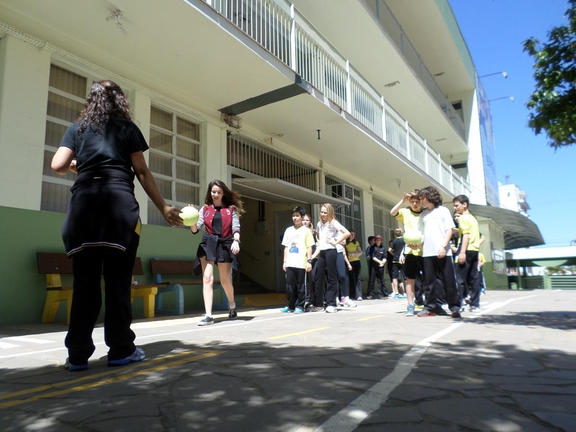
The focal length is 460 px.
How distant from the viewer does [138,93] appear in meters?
8.31

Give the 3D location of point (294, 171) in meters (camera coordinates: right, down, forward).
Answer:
(0.21, -1.34, 13.91)

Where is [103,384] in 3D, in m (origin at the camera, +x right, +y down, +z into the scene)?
(-1.09, 1.00, 2.72)

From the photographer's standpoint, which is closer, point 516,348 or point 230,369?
point 230,369

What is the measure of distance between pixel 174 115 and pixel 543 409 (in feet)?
27.6

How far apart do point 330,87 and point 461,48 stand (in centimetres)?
1435

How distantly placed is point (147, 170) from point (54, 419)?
1.83 m

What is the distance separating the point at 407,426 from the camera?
1.97 m

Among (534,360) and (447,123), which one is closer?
(534,360)

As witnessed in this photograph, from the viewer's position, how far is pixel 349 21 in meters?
13.5

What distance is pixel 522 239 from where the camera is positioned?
3494 cm

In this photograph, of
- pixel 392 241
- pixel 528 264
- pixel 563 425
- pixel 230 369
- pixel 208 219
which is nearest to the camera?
pixel 563 425

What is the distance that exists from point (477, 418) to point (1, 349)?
13.0 feet

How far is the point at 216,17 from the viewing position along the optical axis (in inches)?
261

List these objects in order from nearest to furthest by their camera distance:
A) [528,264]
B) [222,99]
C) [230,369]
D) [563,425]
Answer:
[563,425], [230,369], [222,99], [528,264]

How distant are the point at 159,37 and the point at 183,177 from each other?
319 cm

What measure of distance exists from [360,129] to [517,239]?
1126 inches

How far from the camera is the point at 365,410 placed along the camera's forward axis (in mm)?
2156

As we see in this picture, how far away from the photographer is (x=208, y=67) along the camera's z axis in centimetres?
792

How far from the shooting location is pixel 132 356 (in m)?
3.38

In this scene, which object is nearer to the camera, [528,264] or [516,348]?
[516,348]

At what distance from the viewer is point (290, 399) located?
234 cm

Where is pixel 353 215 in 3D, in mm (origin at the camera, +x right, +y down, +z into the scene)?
(2357, -26, 16562)
